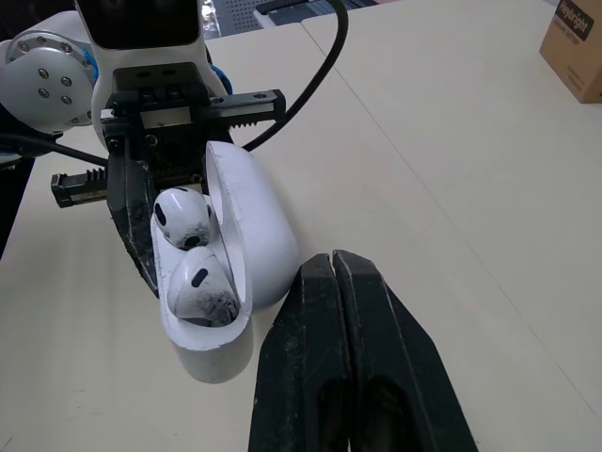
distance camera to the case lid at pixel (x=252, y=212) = 83 mm.
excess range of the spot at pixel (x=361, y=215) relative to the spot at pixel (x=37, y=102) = 116 mm.
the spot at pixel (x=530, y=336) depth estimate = 247 mm.
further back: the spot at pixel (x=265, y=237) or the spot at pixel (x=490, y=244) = The spot at pixel (x=490, y=244).
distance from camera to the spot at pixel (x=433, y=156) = 377 mm.
